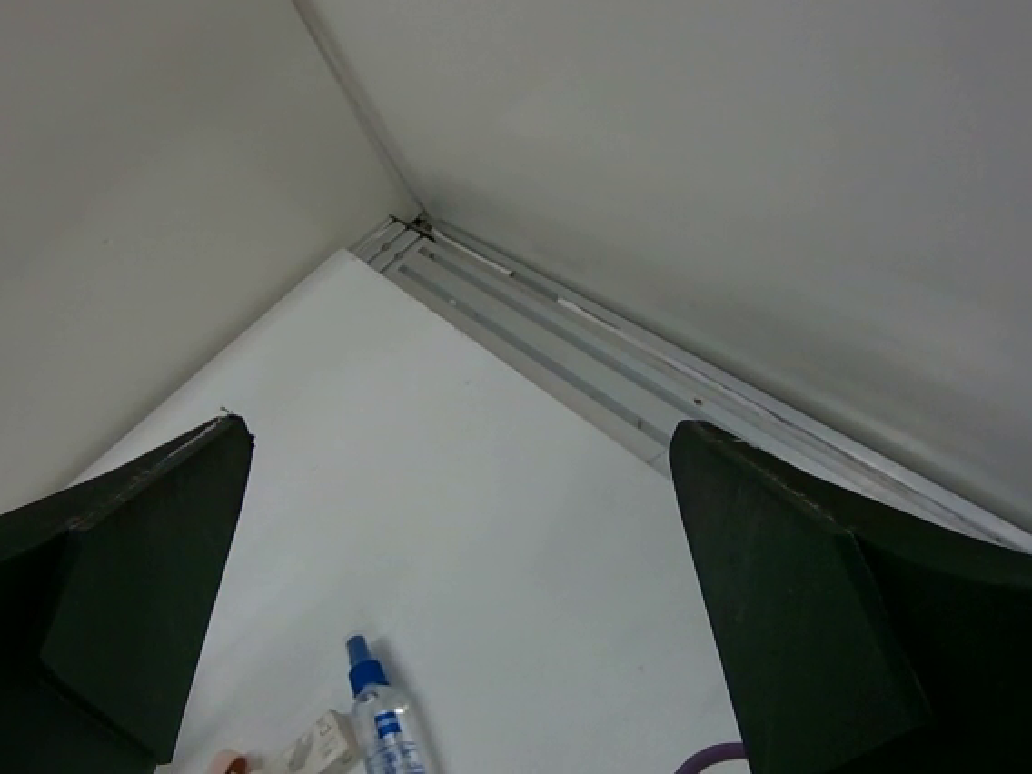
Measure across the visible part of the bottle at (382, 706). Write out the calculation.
Real span ≈ 3.4 cm
Edge pixels: (352, 715), (407, 700)
Span in the image = √((407 − 352)² + (715 − 700)²) = 57 px
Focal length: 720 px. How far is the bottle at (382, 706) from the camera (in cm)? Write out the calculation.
Distance = focal length × real span / span in the image = 720 × 3.4 / 57 = 42.9 cm
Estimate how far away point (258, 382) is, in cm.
72.4
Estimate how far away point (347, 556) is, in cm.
54.3
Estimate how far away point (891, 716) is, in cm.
7.3
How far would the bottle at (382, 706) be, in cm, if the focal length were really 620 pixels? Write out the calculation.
Distance = focal length × real span / span in the image = 620 × 3.4 / 57 = 37.0 cm
